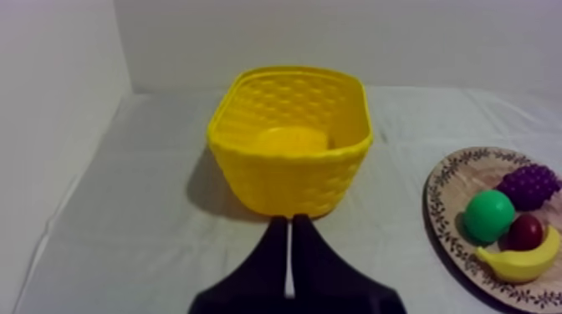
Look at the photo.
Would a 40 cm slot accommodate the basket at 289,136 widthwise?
Yes
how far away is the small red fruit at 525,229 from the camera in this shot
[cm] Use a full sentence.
Seen from the camera, the small red fruit at 525,229 lies at a depth of 31.6 cm.
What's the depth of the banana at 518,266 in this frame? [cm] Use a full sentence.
From the lens, the banana at 518,266 is about 28.3 cm away.
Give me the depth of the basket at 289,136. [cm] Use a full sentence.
The basket at 289,136 lies at roughly 54.2 cm from the camera.
